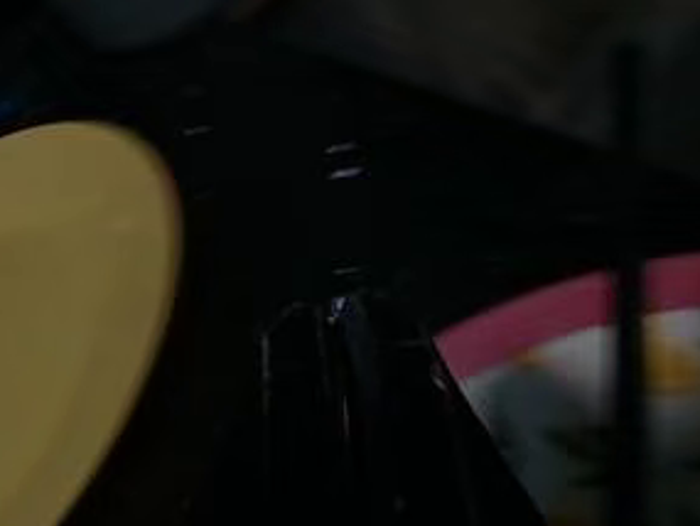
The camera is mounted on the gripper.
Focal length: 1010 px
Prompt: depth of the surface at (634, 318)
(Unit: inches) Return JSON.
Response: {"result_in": 7.7}

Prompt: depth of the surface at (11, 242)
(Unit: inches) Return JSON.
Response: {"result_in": 13.7}

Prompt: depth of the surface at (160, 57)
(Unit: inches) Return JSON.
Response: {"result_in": 15.3}

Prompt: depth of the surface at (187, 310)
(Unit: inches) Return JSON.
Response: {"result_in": 11.2}

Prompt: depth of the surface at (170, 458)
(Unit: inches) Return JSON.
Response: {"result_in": 10.0}

